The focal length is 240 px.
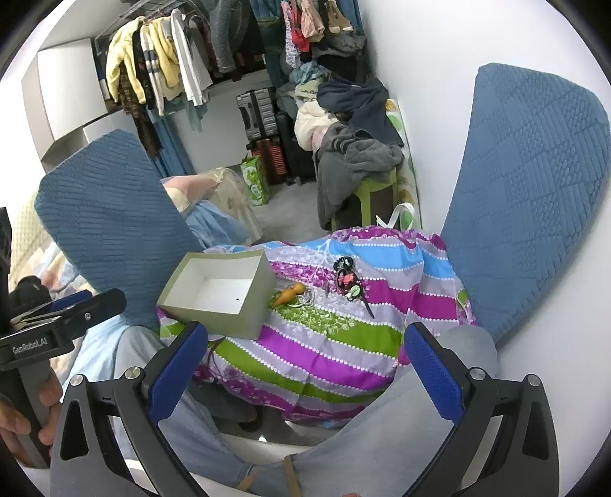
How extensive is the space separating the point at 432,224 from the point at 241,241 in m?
0.777

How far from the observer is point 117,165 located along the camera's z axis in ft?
1.321

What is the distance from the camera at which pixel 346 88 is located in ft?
3.260

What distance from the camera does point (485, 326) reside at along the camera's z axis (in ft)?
1.105

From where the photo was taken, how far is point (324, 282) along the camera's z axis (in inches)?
22.08

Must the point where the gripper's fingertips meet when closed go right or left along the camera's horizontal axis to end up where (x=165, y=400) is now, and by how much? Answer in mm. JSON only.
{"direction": "left", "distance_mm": 52}

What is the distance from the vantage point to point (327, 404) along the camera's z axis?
1.461 ft

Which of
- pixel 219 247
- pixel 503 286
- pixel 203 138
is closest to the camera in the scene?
pixel 503 286

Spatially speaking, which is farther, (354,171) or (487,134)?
(354,171)

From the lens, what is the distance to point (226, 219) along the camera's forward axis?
0.838 metres

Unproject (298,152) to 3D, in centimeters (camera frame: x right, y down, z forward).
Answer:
(-3.8, -75.8, 162.2)

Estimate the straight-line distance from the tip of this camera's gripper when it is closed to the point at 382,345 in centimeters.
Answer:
35.2

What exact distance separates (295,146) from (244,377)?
5.108ft

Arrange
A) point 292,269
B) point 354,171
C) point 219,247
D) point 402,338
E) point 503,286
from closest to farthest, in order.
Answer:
point 503,286, point 402,338, point 292,269, point 219,247, point 354,171

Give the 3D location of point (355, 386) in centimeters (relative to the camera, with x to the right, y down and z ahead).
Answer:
(10.1, 25.5, 39.7)

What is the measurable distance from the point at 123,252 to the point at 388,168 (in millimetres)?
876

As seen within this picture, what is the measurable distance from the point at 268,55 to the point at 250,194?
3.556 ft

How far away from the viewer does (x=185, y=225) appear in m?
0.639

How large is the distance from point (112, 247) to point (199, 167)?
2415 mm

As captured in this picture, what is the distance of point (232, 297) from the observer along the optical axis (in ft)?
1.921

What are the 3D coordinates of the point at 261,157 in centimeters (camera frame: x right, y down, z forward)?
(-32.8, -74.9, 168.3)

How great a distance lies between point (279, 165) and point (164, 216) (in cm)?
140.0

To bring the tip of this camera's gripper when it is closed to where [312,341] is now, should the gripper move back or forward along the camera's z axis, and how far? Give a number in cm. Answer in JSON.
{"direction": "forward", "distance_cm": 31.9}

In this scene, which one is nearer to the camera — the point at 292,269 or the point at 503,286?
the point at 503,286

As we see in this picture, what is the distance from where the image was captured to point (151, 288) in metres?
0.503

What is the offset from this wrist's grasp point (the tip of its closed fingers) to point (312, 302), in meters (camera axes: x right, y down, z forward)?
(0.019, 0.072, 0.394)
